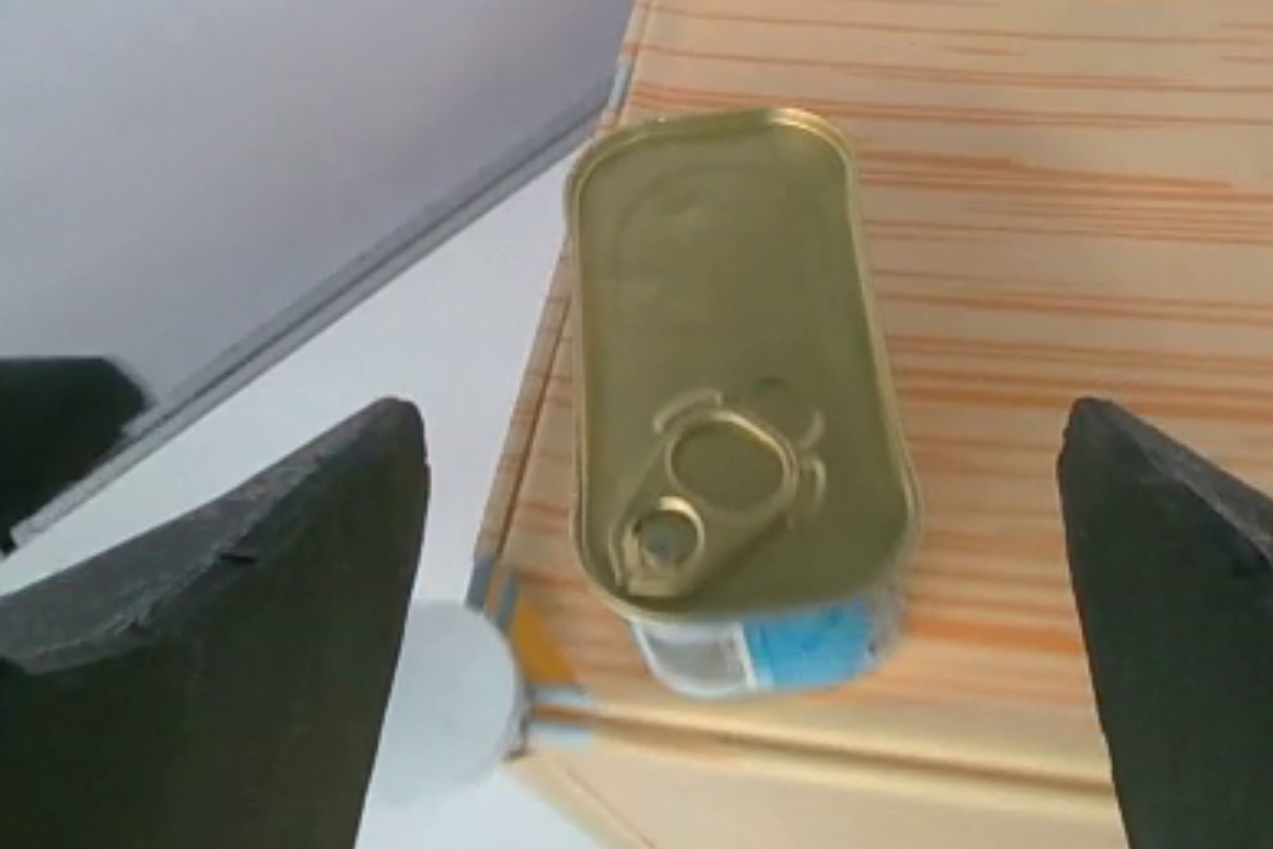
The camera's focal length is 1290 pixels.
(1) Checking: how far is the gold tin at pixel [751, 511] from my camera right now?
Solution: 0.202 metres
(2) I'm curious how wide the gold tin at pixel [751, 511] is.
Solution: 0.052 metres
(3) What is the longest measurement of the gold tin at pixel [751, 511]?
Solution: 0.106 metres
